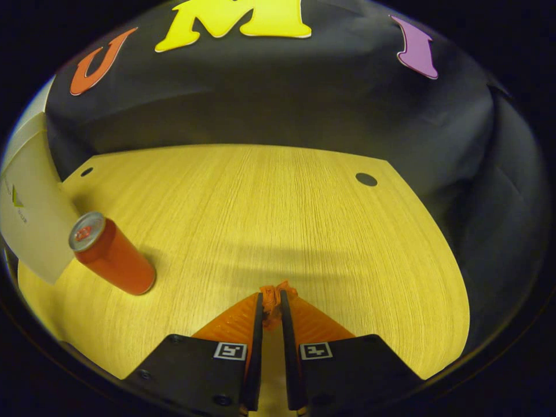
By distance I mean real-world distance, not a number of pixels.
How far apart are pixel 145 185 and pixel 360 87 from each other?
1.784 feet

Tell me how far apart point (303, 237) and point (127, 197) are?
34.3 centimetres

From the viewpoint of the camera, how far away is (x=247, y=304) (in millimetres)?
111

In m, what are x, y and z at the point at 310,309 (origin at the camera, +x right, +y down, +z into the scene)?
(0.022, 0.074, 0.103)

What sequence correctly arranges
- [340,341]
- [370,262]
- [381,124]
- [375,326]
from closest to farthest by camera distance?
1. [340,341]
2. [375,326]
3. [370,262]
4. [381,124]

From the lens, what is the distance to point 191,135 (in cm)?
41.8

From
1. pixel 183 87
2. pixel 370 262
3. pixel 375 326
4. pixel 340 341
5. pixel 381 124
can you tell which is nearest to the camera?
pixel 340 341

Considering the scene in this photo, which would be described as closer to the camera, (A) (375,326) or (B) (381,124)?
(A) (375,326)

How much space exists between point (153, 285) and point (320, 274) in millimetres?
211

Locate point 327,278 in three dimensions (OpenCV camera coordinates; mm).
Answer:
(61, 97, 206)

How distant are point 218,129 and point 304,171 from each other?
25.1 centimetres

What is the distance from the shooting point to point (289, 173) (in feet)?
1.214

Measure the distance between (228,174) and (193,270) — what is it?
0.727ft

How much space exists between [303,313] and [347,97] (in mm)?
474

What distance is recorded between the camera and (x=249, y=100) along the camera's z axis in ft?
1.165

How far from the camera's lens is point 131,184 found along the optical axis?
0.307m

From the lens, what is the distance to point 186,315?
15.3 centimetres

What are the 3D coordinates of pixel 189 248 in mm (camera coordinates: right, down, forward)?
(-115, 59, 217)

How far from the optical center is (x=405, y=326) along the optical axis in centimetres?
14.9

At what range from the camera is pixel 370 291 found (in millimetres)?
193

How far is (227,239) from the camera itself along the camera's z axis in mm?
236

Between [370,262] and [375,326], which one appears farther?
[370,262]

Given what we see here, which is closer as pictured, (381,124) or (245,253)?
(245,253)
